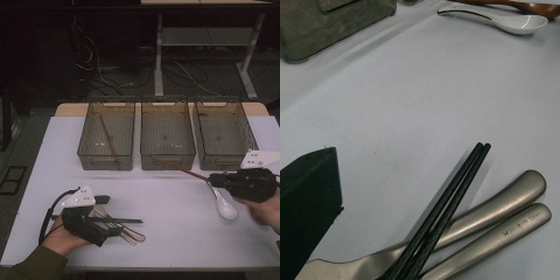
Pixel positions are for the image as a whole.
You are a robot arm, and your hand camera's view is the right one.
farther-by the white ceramic spoon near (510, 21) vs the spot at (362, 63) (centimetres) = 8
farther-by the spot at (386, 12) vs the spot at (421, 253) (centimetres) = 16
farther-by the spot at (395, 41) vs the spot at (421, 208) (centimetres) = 12
the spot at (492, 63) distance from viewpoint (centimetres) = 26
the spot at (343, 26) depth value (centimetres) = 24
the spot at (492, 63) → the white ceramic spoon near (510, 21) length (centimetres) = 9
